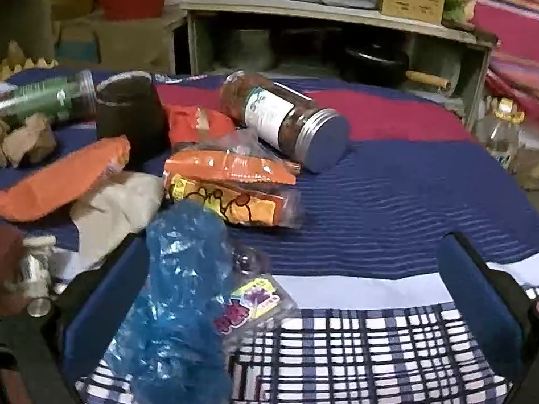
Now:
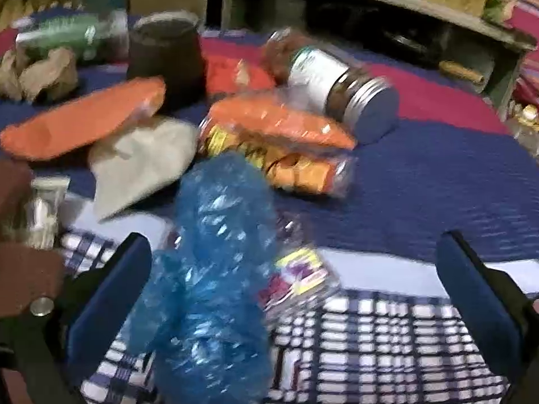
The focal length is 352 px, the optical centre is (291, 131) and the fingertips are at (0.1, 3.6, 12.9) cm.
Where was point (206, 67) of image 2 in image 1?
[168, 118]
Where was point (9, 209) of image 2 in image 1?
[8, 265]
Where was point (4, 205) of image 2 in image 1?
[3, 262]
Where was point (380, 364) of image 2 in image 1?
[334, 373]
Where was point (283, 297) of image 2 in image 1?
[242, 322]
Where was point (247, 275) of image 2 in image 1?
[202, 305]
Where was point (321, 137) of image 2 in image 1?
[264, 177]
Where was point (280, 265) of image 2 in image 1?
[238, 294]
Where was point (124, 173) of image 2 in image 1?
[102, 226]
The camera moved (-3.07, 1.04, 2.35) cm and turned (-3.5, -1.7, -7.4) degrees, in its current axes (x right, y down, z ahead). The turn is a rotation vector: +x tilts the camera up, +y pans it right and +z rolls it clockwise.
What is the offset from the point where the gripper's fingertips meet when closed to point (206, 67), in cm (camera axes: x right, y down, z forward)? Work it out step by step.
Match in image 1: (168, 118)
Lens distortion: too large to triangulate
Estimated depth ≈ 31.3 cm
Right of the camera ≈ -7.8 cm
Down from the camera ≈ -5.9 cm
Offset = (right, down, depth) - fingertips = (-7.8, -5.9, 31.3) - (0.1, 3.6, 12.9) = (-7.9, -9.5, 18.4) cm
Would the fingertips close on that exact spot? no
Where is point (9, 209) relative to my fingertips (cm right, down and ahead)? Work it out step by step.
Match in image 1: (8, 265)
Lens distortion: too large to triangulate
Estimated depth ≈ 13.8 cm
Right of the camera ≈ -14.9 cm
Down from the camera ≈ 4.1 cm
Offset = (right, down, depth) - fingertips = (-14.9, 4.1, 13.8) - (0.1, 3.6, 12.9) = (-15.0, 0.5, 0.9) cm
Would the fingertips close on that exact spot? no
